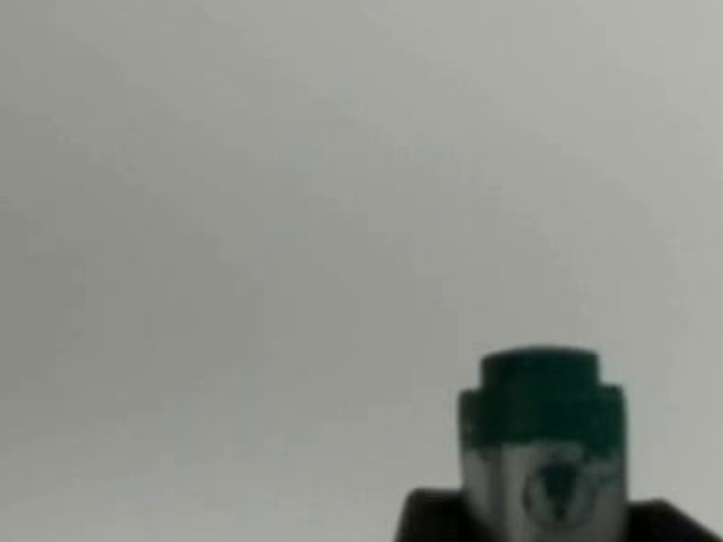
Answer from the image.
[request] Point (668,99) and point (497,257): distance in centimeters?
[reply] about 8.4cm
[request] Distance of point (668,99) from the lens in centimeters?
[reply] about 40.1cm
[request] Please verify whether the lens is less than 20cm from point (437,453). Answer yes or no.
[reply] no
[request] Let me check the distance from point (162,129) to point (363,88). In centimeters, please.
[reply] about 5.8cm
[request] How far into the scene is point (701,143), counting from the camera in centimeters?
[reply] about 39.5cm
